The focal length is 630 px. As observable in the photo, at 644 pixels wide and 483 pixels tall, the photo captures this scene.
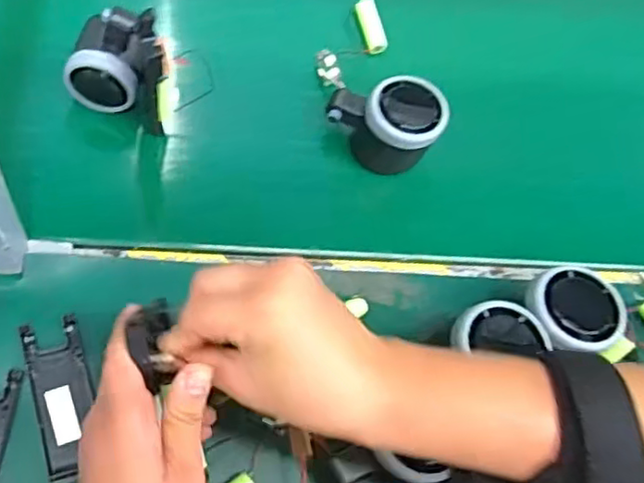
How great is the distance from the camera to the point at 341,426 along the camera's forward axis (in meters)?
0.28

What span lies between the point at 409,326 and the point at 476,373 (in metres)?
0.18

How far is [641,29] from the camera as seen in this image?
1.19m

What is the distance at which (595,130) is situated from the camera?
135.5 cm

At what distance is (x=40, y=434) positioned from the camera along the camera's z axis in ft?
1.19

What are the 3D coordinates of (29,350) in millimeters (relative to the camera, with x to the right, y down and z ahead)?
(-191, 71, 379)

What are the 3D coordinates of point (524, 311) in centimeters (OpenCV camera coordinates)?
(11.8, 4.5, 43.3)

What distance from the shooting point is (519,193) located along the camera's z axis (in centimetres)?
153.1

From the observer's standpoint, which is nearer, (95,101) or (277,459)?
(277,459)

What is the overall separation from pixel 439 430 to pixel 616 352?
21.5cm

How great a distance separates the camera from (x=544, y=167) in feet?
4.81

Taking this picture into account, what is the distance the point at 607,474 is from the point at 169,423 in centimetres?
17.7

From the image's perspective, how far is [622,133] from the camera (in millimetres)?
1336

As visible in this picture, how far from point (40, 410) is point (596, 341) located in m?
0.35

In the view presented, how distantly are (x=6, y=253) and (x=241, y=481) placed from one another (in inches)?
8.11

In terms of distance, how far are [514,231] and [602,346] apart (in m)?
1.18

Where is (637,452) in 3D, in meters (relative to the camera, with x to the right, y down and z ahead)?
(0.117, 0.083, 0.277)

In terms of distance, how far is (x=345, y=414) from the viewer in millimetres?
285

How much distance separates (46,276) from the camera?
409 millimetres
